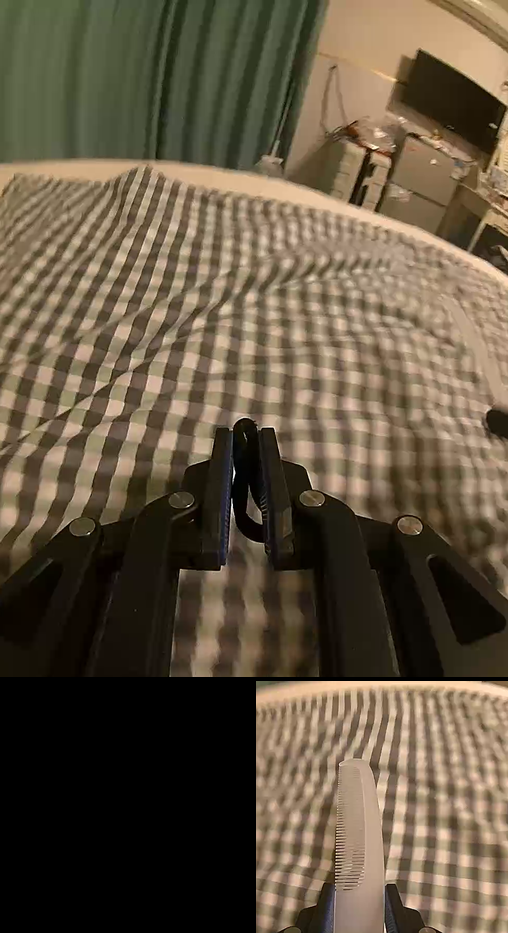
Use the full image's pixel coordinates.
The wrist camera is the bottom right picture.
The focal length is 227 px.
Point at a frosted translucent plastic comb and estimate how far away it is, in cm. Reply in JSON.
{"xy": [359, 871], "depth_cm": 12.5}
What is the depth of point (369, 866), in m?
0.127
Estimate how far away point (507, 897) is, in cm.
14.2
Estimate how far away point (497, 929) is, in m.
0.132
